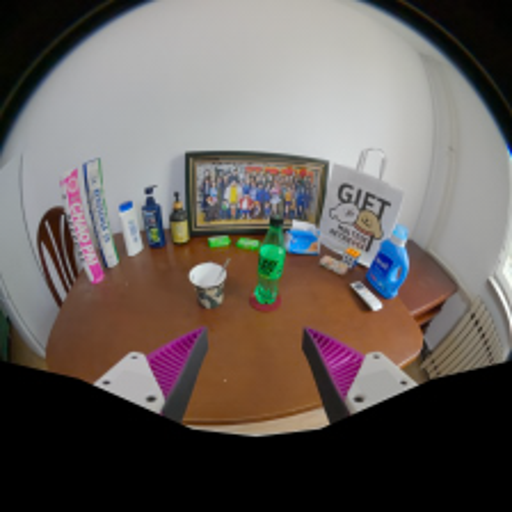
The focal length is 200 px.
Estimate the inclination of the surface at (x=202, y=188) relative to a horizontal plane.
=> 78°
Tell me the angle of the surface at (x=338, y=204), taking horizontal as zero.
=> 88°
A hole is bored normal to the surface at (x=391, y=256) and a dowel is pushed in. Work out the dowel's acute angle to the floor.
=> 3°
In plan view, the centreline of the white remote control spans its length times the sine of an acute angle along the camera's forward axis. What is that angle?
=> 75°
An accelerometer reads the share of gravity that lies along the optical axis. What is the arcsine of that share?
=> 34°
